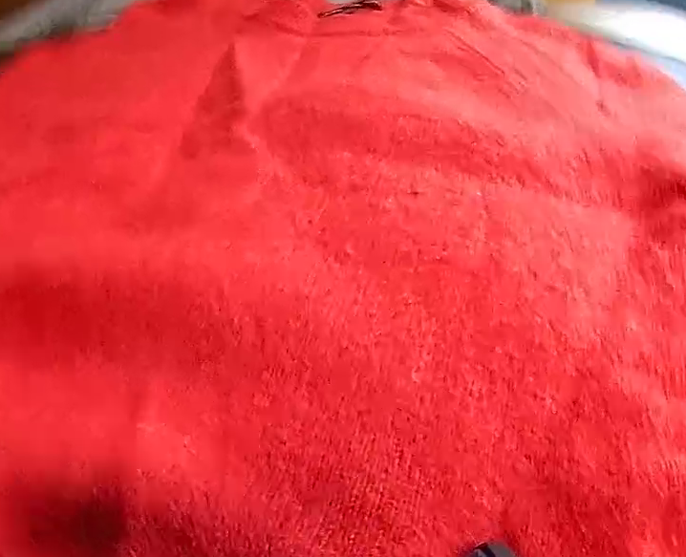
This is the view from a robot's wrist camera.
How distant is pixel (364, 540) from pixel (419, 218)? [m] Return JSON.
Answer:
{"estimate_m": 0.110}
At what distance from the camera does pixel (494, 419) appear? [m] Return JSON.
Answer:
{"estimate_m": 0.133}
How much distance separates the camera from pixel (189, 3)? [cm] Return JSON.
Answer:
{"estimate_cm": 42.1}
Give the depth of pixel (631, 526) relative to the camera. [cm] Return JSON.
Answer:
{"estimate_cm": 11.0}
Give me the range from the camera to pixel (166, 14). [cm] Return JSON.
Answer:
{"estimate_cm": 41.1}
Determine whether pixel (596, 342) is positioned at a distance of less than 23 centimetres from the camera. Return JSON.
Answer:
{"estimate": true}
